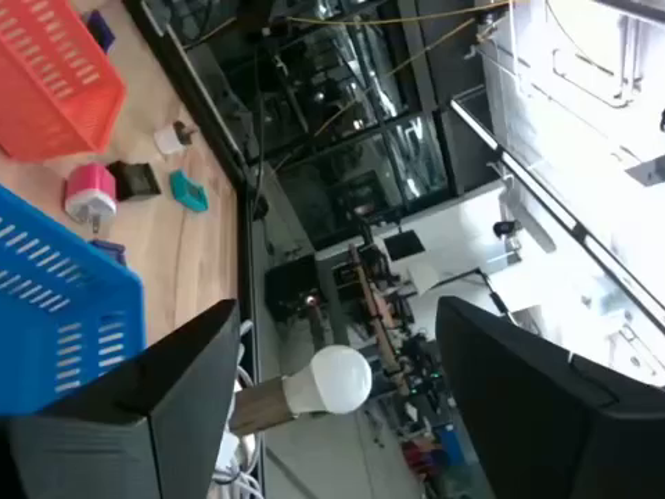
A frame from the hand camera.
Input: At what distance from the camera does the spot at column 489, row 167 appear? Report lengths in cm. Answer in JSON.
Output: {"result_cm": 394.3}
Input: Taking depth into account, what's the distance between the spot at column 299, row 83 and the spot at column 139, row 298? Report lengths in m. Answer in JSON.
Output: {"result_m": 3.771}
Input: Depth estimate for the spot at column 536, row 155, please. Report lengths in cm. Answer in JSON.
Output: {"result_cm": 384.2}
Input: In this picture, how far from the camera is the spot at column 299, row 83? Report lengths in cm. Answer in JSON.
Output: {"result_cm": 375.5}
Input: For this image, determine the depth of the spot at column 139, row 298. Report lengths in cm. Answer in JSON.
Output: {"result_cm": 26.4}
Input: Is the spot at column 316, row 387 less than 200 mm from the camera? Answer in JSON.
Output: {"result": false}
